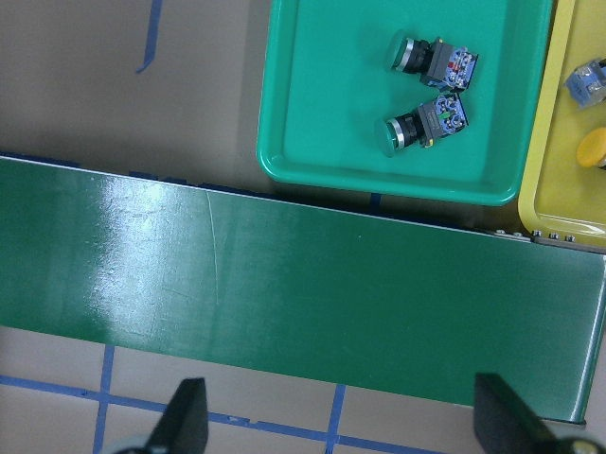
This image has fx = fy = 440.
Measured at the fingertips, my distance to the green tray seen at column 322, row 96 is 329 millimeters.
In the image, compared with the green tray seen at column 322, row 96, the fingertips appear lower.
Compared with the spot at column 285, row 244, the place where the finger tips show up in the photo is lower.
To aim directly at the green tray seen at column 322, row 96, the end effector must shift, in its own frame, up.
